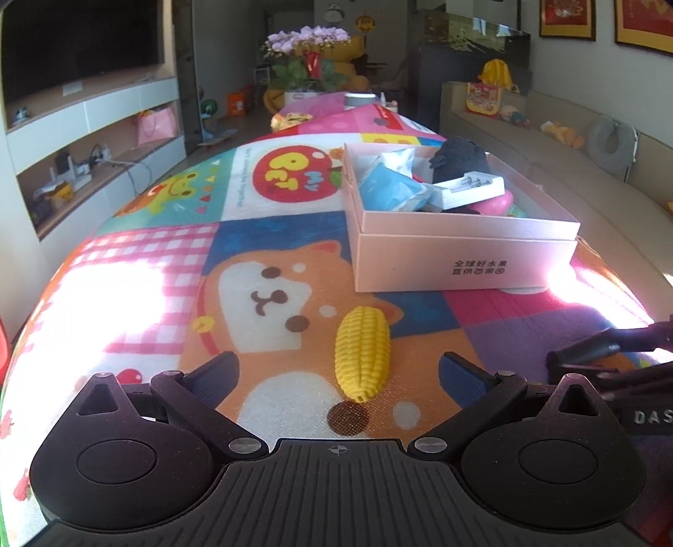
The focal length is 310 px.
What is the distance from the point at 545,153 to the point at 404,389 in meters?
1.400

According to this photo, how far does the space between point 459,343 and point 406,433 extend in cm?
7.8

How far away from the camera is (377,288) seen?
0.240 m

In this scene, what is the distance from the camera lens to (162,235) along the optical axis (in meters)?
0.315

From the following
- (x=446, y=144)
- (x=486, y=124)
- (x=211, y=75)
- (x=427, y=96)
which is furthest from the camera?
(x=211, y=75)

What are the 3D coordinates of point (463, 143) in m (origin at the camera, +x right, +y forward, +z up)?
(0.143, 0.311, 0.152)

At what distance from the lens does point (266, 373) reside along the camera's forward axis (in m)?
0.185

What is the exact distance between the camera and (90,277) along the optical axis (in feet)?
0.835

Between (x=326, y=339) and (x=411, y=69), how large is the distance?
2.678 metres

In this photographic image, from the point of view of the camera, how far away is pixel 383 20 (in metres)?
4.050

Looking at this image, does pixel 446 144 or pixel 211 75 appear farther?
pixel 211 75

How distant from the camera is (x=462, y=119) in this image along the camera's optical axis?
1.669 m

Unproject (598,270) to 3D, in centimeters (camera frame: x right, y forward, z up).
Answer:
(30.1, 26.8, 0.9)

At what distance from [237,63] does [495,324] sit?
4.859 meters

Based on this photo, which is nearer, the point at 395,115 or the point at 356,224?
the point at 356,224

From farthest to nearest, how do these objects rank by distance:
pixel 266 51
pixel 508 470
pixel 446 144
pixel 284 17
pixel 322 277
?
pixel 284 17 > pixel 266 51 > pixel 446 144 > pixel 322 277 > pixel 508 470

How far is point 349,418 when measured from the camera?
0.531 ft

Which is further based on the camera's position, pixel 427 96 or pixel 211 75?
pixel 211 75

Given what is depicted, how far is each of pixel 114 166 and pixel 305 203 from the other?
192.3 centimetres

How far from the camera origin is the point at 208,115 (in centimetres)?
264.2

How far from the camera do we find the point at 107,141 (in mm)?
1617

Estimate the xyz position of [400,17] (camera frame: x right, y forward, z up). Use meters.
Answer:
(1.084, 3.910, 4.431)

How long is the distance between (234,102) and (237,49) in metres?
0.851
